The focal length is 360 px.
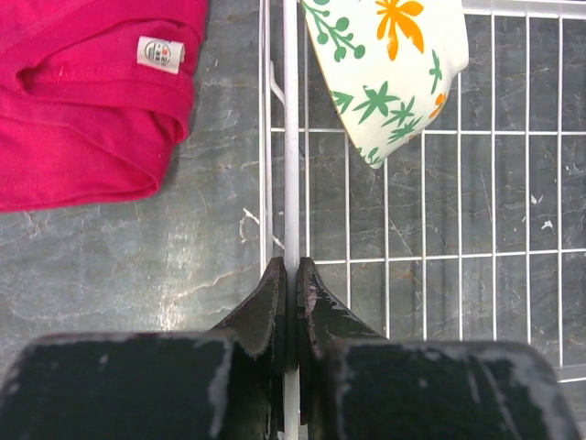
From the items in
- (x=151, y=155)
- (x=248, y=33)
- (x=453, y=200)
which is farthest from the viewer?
(x=453, y=200)

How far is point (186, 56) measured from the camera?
0.798 feet

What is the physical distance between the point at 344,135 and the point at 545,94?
18.1 centimetres

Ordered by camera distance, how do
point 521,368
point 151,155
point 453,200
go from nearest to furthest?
point 521,368
point 151,155
point 453,200

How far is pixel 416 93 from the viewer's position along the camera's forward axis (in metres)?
0.150

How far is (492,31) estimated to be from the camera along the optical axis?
0.959 ft

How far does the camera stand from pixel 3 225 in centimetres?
24.1

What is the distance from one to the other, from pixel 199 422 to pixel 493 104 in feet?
1.091

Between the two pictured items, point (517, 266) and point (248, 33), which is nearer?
point (248, 33)

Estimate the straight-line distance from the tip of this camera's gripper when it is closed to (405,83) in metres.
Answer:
0.088

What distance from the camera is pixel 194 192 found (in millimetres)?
259

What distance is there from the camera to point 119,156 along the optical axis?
22.3cm

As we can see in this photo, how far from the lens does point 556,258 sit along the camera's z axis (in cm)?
30.3

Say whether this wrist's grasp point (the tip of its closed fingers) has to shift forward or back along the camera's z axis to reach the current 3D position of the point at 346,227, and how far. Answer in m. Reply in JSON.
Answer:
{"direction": "forward", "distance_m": 0.126}

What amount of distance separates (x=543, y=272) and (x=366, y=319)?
0.161m

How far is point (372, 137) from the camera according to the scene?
16.0 centimetres

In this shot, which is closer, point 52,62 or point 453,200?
point 52,62

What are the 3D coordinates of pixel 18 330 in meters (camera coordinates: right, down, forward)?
(-0.193, 0.076, 0.243)

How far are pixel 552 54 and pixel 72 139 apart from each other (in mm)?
381

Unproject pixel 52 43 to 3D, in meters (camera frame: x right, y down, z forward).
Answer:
(-0.162, -0.116, 0.232)

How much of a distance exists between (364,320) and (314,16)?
0.218 meters

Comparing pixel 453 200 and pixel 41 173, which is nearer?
pixel 41 173

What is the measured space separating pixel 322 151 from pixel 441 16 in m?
0.140

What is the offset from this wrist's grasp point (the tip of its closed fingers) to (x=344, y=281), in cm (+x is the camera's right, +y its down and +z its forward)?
(3.8, 2.9, 12.7)

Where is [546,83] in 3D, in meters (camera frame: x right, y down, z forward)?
(0.210, -0.115, 0.300)

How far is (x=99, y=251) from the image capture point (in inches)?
9.85

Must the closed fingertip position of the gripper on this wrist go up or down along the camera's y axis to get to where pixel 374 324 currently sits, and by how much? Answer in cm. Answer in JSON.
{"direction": "down", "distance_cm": 6.3}
